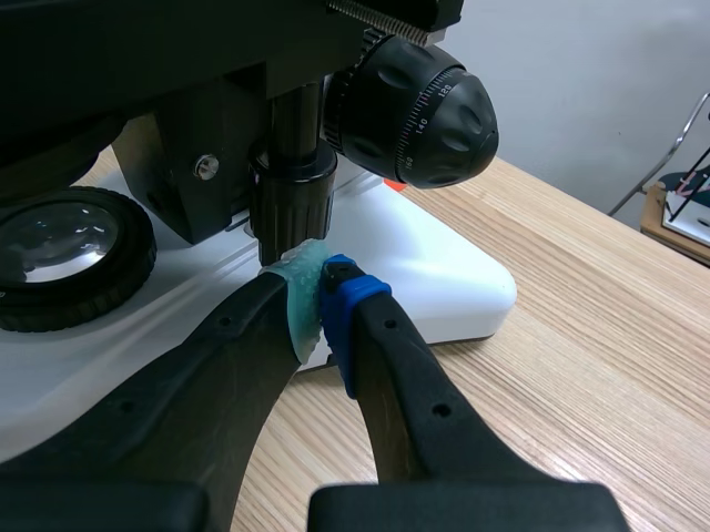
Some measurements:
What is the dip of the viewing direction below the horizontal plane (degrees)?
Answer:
47°
